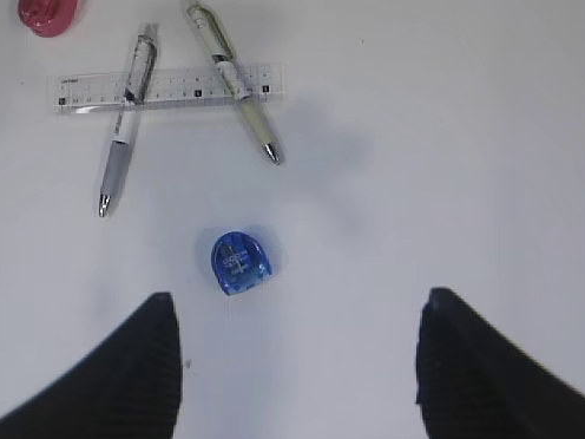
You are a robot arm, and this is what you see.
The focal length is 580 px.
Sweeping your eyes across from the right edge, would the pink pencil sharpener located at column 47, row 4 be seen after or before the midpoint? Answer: After.
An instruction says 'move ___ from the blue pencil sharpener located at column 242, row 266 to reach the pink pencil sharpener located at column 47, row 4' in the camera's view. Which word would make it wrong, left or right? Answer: Right.
